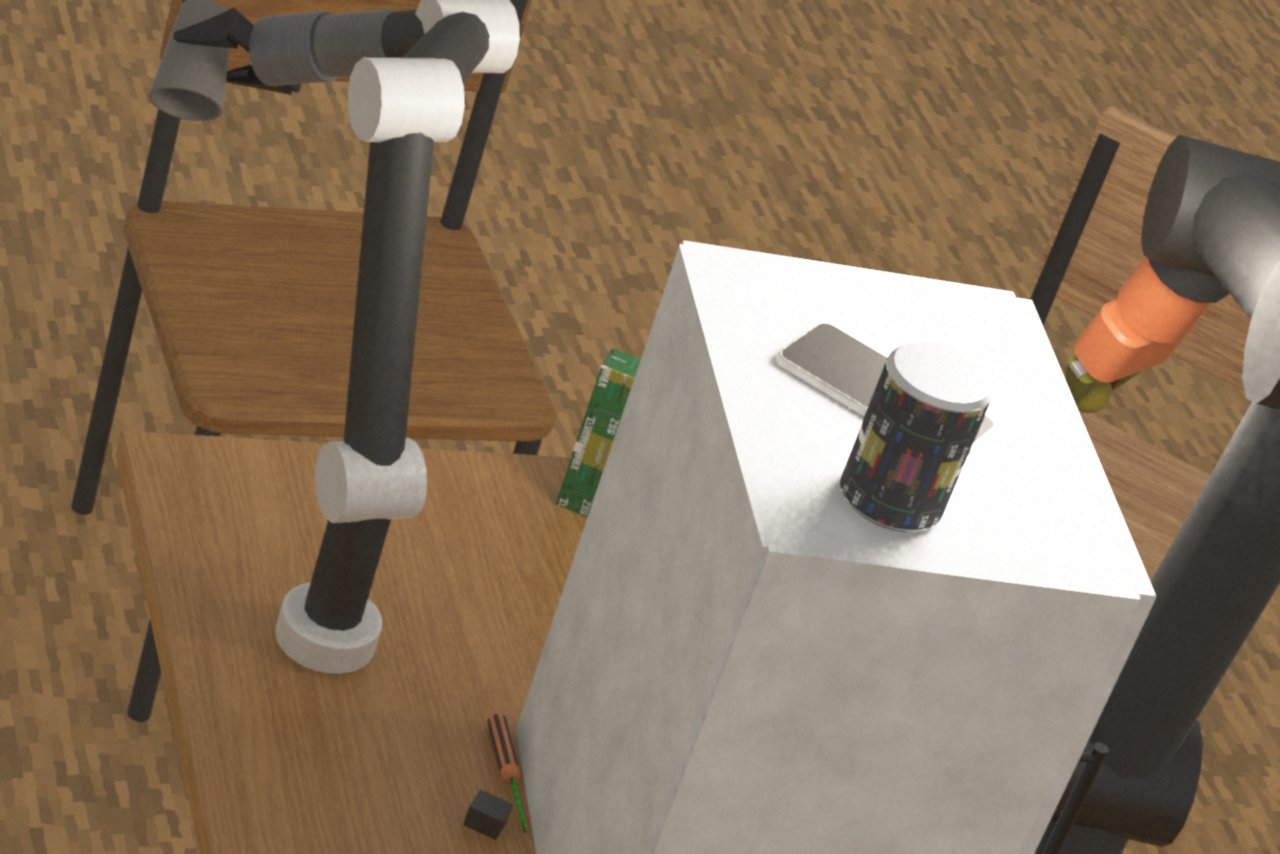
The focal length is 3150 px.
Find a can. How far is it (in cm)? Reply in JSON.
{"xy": [916, 436], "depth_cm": 205.9}
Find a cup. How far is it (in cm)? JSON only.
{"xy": [191, 70], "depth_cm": 277.5}
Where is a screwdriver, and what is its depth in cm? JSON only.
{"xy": [505, 755], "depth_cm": 254.7}
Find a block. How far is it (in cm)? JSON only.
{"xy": [488, 814], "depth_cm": 247.8}
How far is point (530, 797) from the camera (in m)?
2.527
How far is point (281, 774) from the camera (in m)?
2.480
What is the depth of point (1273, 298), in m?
2.170
